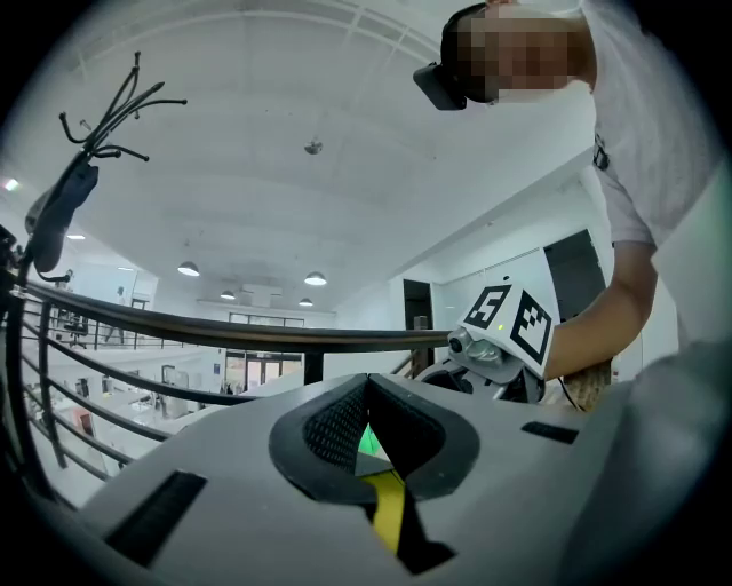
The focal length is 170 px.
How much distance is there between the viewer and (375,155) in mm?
2668

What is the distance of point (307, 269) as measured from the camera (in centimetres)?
653.7

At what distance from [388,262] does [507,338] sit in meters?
3.991

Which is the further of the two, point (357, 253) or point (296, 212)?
point (357, 253)

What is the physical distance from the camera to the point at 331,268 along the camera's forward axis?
6682 millimetres

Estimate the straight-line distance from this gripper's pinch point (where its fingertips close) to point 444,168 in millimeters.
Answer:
3452

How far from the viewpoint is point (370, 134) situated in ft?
7.457

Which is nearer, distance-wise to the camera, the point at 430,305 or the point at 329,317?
the point at 430,305

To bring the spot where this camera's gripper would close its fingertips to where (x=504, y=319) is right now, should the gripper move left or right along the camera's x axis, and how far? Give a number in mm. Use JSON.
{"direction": "right", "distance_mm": 111}

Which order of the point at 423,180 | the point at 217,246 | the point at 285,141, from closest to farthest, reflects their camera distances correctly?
1. the point at 285,141
2. the point at 423,180
3. the point at 217,246

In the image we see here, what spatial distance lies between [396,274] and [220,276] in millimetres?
7424

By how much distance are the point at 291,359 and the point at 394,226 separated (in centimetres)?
688.4

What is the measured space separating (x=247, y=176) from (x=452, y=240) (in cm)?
421.9

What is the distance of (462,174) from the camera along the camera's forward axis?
214.0cm

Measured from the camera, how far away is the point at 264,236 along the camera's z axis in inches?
182.33

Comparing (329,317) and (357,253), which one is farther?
(329,317)

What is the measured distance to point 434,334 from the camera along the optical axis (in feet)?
2.533

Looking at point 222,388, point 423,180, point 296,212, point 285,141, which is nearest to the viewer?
point 285,141

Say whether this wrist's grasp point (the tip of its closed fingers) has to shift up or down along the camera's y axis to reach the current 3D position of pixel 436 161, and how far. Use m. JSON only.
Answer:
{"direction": "up", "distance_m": 2.463}

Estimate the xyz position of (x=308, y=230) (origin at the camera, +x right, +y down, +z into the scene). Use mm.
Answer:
(-1768, -1867, 4773)

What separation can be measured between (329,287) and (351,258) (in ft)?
6.728

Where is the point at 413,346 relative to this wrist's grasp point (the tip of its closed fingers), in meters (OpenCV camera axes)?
(0.183, 0.169, 0.596)

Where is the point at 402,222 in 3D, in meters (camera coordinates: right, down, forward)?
(0.725, -1.543, 3.543)

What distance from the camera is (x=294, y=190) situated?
11.061ft

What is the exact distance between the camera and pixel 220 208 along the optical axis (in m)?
3.428

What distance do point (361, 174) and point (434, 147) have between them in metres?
1.481

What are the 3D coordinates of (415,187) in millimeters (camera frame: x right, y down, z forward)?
(958, -2167, 3119)
